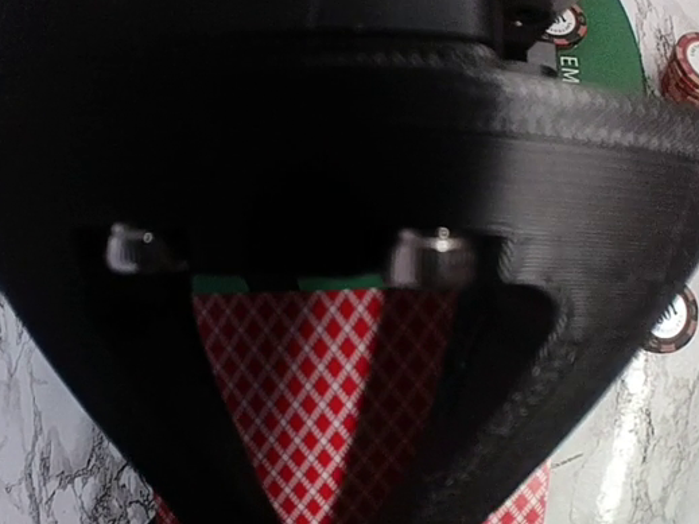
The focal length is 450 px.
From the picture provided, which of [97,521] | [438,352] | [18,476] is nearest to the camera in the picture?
[438,352]

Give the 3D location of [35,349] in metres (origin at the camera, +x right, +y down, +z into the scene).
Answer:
(-0.265, 0.072, 0.316)

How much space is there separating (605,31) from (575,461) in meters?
0.253

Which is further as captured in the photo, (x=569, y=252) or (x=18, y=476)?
(x=18, y=476)

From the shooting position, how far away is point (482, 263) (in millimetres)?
34

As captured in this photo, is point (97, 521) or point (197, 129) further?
point (97, 521)

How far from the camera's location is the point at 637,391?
20.0 centimetres

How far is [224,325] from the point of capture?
0.060 m

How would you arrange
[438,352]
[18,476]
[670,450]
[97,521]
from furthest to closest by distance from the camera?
[18,476]
[97,521]
[670,450]
[438,352]

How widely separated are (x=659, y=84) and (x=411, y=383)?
10.68 inches

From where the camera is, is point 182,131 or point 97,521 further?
point 97,521

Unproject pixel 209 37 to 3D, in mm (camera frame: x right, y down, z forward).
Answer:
(-9, -15, 27)

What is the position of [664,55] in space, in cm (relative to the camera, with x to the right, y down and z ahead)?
(19.7, -13.0, 21.8)

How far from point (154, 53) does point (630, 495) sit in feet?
0.892

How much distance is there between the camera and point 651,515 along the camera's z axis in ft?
0.607

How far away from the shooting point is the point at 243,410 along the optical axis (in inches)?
2.33

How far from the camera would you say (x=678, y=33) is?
0.711ft

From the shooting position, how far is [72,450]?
29.1cm

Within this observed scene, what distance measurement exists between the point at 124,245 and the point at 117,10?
0.060 feet

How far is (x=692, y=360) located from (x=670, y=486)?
2.79 inches

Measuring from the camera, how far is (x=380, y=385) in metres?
0.057

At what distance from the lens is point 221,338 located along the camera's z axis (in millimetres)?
60

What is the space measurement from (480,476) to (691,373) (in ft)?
0.767
